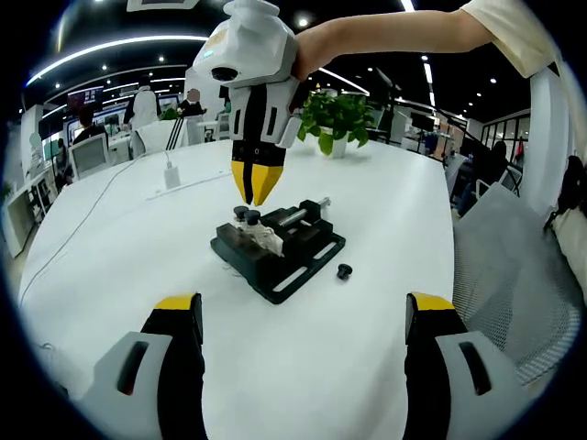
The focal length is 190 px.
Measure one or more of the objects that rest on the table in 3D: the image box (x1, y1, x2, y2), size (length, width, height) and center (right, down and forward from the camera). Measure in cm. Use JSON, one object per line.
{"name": "black bench vise", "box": [211, 199, 346, 304], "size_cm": [15.7, 11.0, 4.4], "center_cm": [-1.0, 2.4, 25.3]}

